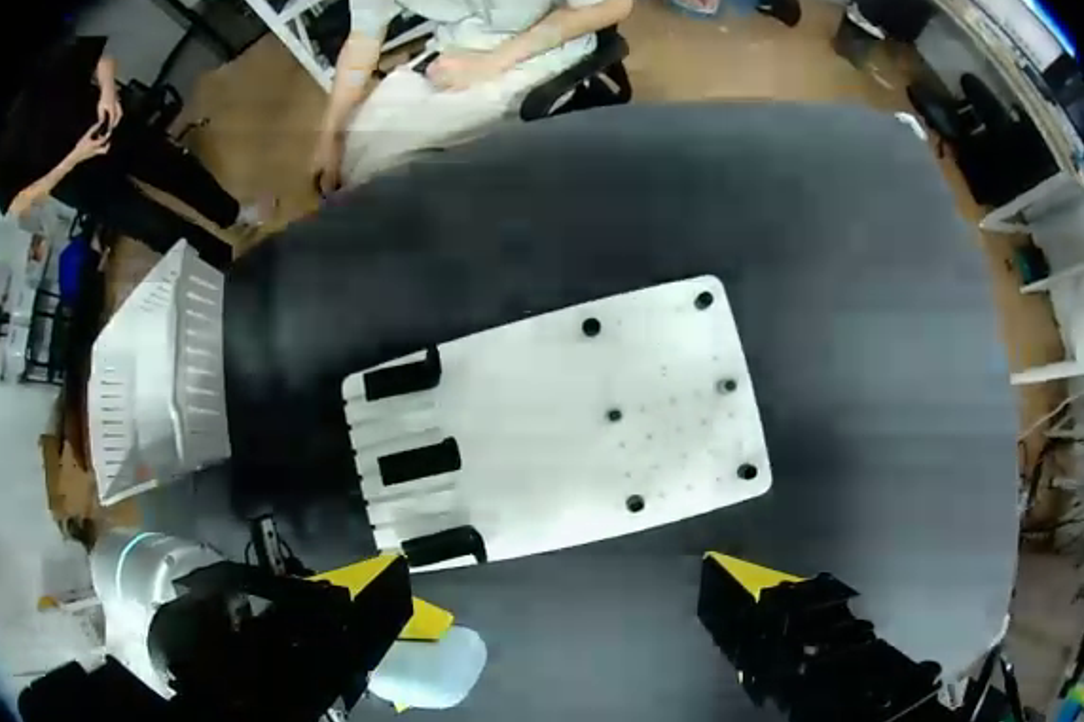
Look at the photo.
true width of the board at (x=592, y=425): 161 millimeters
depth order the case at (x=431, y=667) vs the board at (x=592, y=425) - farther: the board
